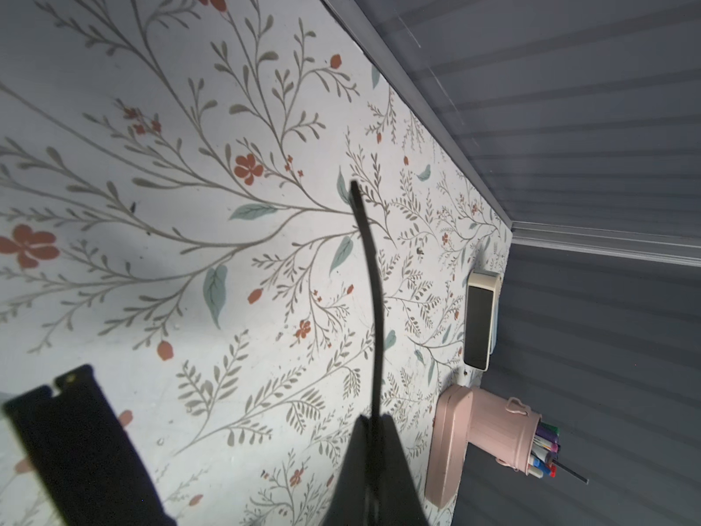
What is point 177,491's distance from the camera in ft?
0.55

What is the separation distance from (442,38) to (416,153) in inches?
3.40

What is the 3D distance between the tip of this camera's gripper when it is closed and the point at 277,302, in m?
0.12

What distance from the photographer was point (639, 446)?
0.47m

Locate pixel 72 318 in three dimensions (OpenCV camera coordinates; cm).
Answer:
(-10.9, 2.1, 12.5)

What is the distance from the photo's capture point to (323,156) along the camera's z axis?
0.659 ft

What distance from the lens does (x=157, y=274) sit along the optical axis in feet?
0.47

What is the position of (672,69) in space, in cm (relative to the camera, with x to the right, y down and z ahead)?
(23.2, -13.1, 19.5)

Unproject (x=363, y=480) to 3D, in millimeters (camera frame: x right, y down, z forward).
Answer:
(3, 47, 68)

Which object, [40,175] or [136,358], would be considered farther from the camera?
[136,358]

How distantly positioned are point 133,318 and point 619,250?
0.71 metres

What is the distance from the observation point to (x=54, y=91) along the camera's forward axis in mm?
111

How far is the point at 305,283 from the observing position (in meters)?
0.21

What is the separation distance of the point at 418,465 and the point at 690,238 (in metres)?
0.56

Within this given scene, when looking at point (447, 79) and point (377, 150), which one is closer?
point (377, 150)

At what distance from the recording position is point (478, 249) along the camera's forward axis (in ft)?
1.48

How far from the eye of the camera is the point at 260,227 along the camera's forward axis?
0.581ft

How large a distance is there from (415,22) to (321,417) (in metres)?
0.30

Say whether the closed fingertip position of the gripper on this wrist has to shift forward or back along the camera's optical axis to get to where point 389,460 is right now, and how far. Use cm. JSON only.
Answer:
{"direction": "back", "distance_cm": 2.2}

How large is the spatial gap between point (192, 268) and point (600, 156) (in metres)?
0.41

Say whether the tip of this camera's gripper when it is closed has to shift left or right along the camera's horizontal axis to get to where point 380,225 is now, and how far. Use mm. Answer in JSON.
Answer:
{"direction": "right", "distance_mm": 21}

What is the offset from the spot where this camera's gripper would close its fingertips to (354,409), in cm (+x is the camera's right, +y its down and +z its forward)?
(-0.3, 7.8, 18.2)

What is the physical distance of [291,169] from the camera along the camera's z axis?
185mm

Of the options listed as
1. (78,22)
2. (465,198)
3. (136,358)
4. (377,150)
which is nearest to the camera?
(78,22)

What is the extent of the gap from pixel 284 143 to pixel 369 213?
0.09 m

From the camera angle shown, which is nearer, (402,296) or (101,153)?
(101,153)

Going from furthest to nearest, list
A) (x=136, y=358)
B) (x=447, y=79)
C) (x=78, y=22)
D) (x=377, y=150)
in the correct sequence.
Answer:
1. (x=447, y=79)
2. (x=377, y=150)
3. (x=136, y=358)
4. (x=78, y=22)
